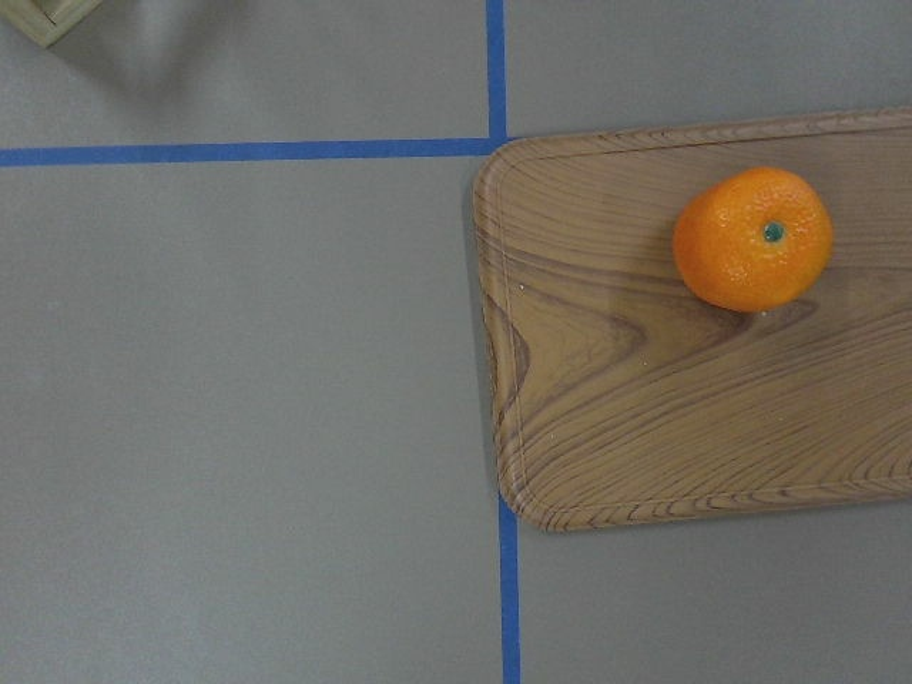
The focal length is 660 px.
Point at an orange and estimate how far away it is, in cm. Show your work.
Position in the image: (751, 241)
Endpoints: (718, 184), (789, 301)
Size in pixels = sqrt((789 - 718)^2 + (301 - 184)^2) = 137 px
Real size: about 6.6 cm
Depth = focal length * real size / size in pixels = 660 * 6.6 / 137 = 31.8 cm
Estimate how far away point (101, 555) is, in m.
0.37
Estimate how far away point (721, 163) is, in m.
0.36
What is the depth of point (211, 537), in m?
0.37
